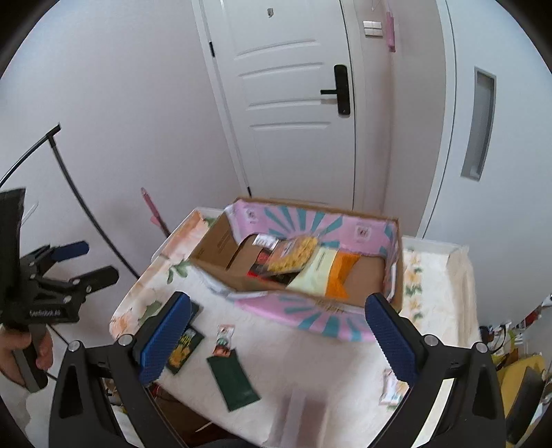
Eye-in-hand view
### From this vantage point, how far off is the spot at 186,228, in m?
0.512 metres

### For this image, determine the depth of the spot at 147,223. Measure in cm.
88.3 centimetres

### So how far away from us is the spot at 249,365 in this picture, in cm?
27.6 centimetres

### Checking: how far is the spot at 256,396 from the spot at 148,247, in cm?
91.7 centimetres

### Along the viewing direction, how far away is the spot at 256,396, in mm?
235 millimetres

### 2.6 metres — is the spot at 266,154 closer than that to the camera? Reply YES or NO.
YES

